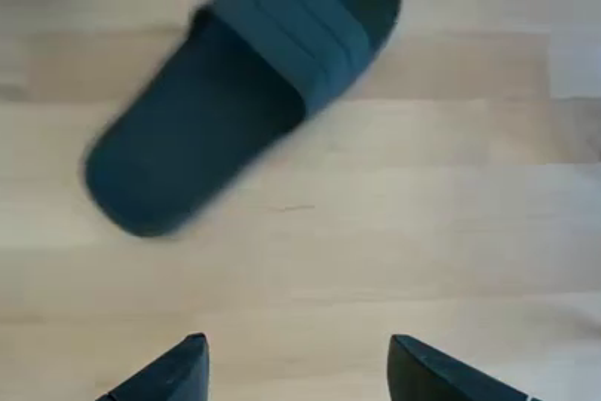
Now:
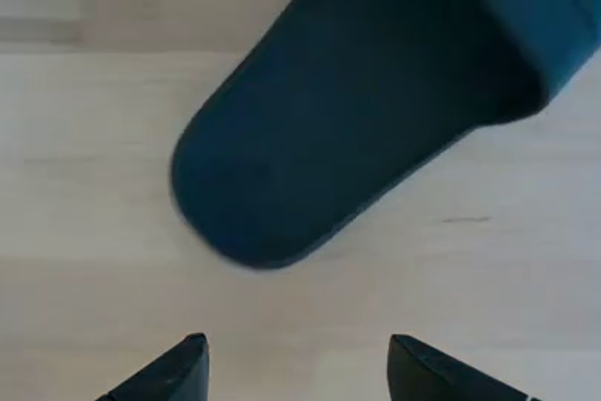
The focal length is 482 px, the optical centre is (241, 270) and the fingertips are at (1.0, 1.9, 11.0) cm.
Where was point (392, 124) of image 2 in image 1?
[226, 134]
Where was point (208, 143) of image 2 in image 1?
[109, 149]
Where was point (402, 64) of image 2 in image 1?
[227, 98]
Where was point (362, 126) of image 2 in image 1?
[208, 136]
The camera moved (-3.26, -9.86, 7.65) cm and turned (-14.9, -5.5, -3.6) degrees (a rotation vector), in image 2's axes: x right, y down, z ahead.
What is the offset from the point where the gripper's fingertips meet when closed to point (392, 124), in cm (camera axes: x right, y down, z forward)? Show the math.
Match in image 1: (226, 134)
Lens distortion: small
Corrected for the turn = (226, 134) rotated by (14.9, 5.5, 3.6) degrees = (287, -16)
Parallax in y = -16 - 124 = -140 px
Pixels from centre = -16 - 270 = -286 px
Depth = (focal length * move down - pixels from centre * move ahead) / parallax = (482 * (-9.86) - (-286) * 7.65) / (-140) = (-4752.52 - (-2187.9)) / (-140) = -2564.62 / (-140) = 18.3 cm
Right of the camera = (x - centre x) * depth / focal length = (392 - 241) * 18.3 / 482 = 5.7 cm
Down from the camera = (y - centre y) * depth / focal length = (124 - 270) * 18.3 / 482 = -5.5 cm
Offset = (right, down, depth) - fingertips = (5.7, -5.5, 18.3) - (1.0, 1.9, 11.0) = (4.7, -7.4, 7.3) cm
Would the fingertips close on that exact spot? no
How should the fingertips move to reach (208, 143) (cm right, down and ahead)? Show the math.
Match in image 1: (109, 149)
Lens distortion: small
Corrected for the turn = (109, 149) rotated by (14.9, 5.5, 3.6) degrees = (159, 0)
Parallax in y = 0 - 143 = -143 px
Pixels from centre = 0 - 270 = -270 px
Depth = (focal length * move down - pixels from centre * move ahead) / parallax = (482 * (-9.86) - (-270) * 7.65) / (-143) = (-4752.52 - (-2065.5)) / (-143) = -2687.02 / (-143) = 18.8 cm
Right of the camera = (x - centre x) * depth / focal length = (208 - 241) * 18.8 / 482 = -1.3 cm
Down from the camera = (y - centre y) * depth / focal length = (143 - 270) * 18.8 / 482 = -5.0 cm
Offset = (right, down, depth) - fingertips = (-1.3, -5.0, 18.8) - (1.0, 1.9, 11.0) = (-2.3, -6.9, 7.8) cm
Would the fingertips close on that exact spot? no
